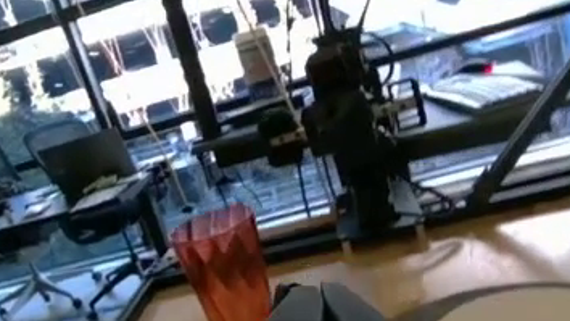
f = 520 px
Is the spot at x=459, y=15 in front of the spot at x=540, y=268, as seen from the camera? -> No
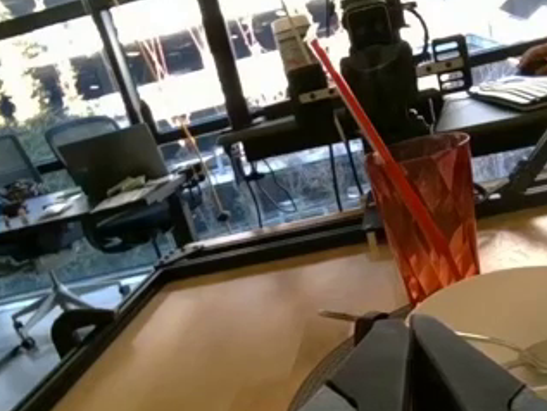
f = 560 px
Is the spot at x=297, y=227 in front of the spot at x=18, y=289, as seen from the camera? -> Yes
